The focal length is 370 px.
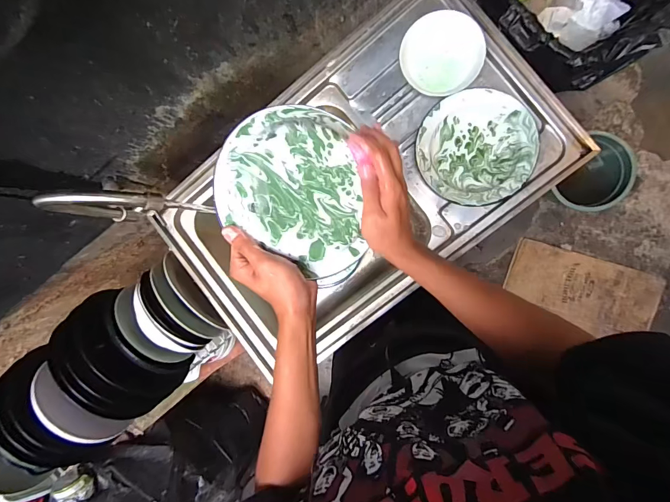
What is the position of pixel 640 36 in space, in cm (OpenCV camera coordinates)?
(65.1, -45.7, 79.0)

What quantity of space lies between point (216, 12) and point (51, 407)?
0.831 meters

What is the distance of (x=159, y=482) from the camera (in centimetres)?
107.9

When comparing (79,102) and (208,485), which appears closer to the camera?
(79,102)

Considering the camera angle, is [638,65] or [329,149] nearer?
[329,149]

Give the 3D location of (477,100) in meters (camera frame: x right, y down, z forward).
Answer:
(0.267, -0.283, 0.695)

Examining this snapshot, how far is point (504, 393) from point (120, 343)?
691 millimetres

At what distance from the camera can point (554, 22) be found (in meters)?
1.018

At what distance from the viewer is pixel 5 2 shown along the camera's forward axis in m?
0.288

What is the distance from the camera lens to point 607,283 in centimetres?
137.8

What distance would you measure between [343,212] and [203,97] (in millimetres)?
421

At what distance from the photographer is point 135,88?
0.568 meters

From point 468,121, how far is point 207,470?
49.41 inches

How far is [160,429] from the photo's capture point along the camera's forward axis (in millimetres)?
1235

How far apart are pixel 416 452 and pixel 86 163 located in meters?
0.668

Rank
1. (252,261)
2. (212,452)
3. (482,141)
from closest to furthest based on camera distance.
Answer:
(252,261), (482,141), (212,452)

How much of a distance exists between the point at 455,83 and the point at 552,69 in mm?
361

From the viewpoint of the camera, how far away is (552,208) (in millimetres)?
1376

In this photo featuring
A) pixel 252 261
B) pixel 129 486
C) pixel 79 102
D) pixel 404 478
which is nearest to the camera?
pixel 404 478

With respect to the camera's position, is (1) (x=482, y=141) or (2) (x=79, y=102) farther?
(1) (x=482, y=141)

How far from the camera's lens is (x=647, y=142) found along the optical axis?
1.416m

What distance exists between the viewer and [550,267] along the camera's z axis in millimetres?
1395

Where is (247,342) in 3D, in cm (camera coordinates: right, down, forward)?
(-18.4, 19.2, 78.0)
